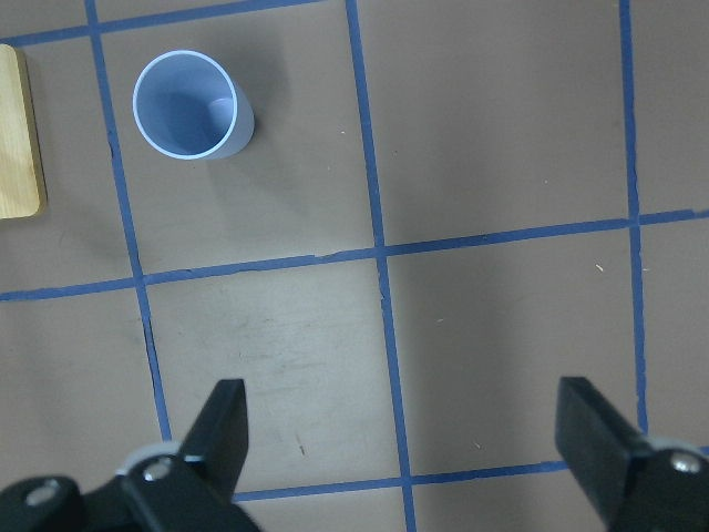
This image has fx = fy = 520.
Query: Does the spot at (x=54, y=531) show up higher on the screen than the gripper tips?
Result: no
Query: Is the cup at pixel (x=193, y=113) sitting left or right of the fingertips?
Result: left
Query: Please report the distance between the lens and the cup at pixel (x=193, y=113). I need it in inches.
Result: 18.6
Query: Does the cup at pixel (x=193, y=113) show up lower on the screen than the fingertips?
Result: no
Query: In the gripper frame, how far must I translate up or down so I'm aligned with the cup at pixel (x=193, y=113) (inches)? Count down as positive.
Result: -4.3
